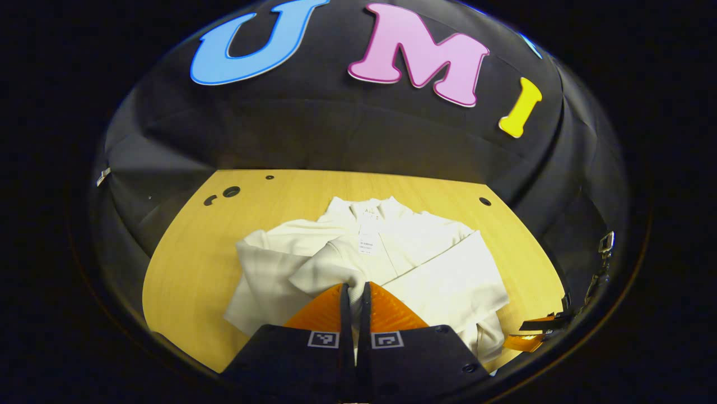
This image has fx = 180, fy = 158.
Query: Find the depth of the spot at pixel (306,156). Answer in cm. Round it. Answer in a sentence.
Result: Seen from the camera, the spot at pixel (306,156) lies at a depth of 51 cm.
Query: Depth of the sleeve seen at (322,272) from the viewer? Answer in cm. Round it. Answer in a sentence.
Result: The sleeve seen at (322,272) lies at roughly 15 cm from the camera.
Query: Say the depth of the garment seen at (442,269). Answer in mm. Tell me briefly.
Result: The depth of the garment seen at (442,269) is 299 mm.
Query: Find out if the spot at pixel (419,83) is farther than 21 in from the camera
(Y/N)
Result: N
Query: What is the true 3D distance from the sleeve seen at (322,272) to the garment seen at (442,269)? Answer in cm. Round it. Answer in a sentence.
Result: From the sleeve seen at (322,272) to the garment seen at (442,269) it is 25 cm.
